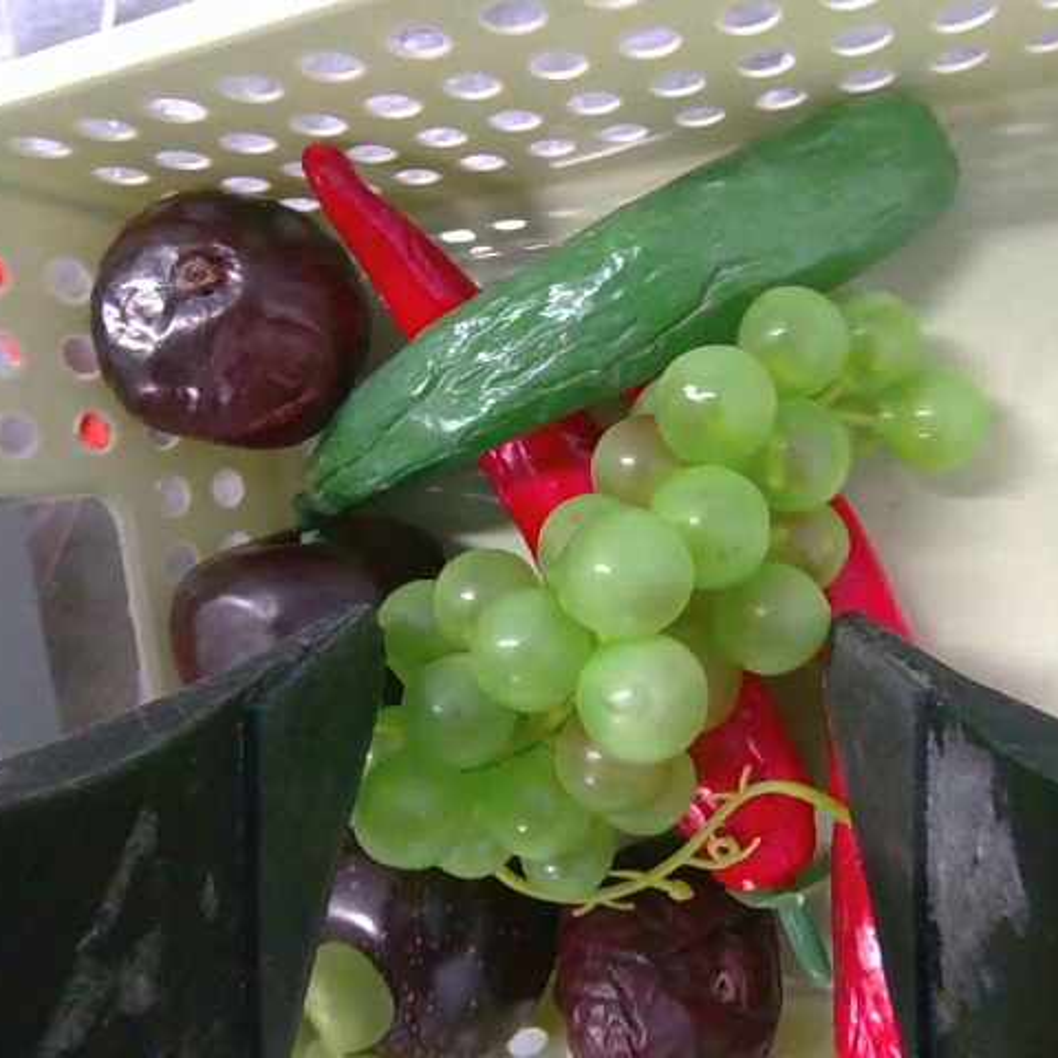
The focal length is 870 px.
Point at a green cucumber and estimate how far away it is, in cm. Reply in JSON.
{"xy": [642, 287], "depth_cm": 15.0}
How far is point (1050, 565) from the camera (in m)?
0.169
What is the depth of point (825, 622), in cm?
13.8
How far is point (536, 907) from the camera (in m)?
0.178
